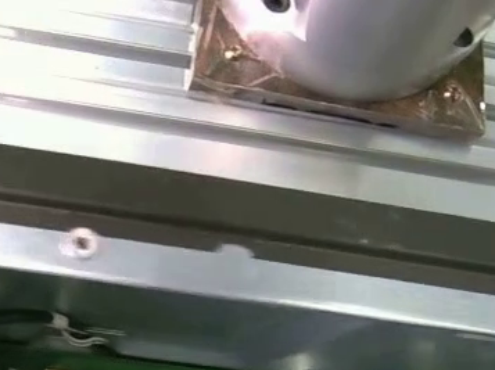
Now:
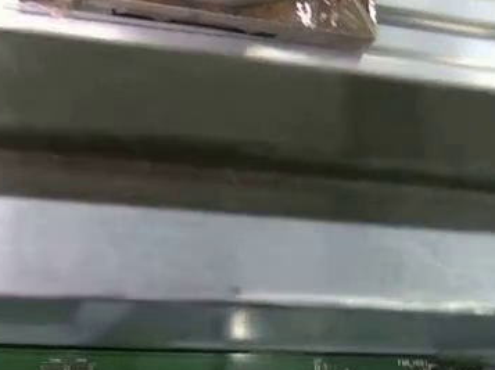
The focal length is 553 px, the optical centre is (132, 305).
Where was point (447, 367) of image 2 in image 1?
out of view
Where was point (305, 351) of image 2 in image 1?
out of view
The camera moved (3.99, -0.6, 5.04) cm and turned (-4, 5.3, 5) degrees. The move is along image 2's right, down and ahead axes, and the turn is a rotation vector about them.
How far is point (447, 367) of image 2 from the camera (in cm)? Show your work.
Match in image 1: out of view, so can't triangulate
Depth ≈ 20.6 cm
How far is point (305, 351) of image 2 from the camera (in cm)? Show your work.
Match in image 1: out of view, so can't triangulate
Depth ≈ 19.6 cm
